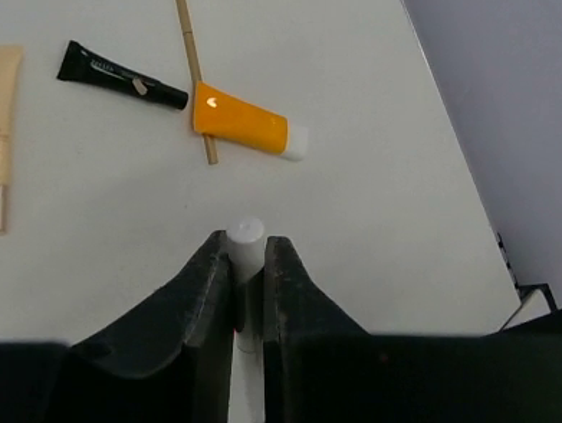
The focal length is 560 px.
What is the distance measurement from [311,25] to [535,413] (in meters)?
0.564

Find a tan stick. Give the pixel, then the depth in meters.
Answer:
(196,72), 0.460 meters

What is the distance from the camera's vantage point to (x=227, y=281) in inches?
5.10

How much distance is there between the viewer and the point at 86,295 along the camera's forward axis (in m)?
0.379

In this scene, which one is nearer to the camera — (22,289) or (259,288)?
(259,288)

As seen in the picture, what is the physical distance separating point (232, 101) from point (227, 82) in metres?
0.031

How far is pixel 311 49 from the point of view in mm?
554

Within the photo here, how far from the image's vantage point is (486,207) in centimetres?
75.4

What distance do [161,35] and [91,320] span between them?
0.229 meters

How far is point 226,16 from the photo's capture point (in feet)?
1.619

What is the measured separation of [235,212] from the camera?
0.466m

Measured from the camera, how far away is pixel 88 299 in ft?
1.246

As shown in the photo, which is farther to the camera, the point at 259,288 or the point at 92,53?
the point at 92,53

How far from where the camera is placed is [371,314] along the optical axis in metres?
0.545

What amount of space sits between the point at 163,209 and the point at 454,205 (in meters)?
0.375

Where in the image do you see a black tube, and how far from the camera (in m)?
[121,75], 0.402 m

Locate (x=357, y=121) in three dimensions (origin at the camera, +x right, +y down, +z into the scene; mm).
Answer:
(78, -93, 578)

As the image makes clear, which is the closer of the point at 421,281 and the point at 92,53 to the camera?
the point at 92,53

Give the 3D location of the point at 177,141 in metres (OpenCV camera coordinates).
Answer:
(-0.082, -0.055, 0.442)
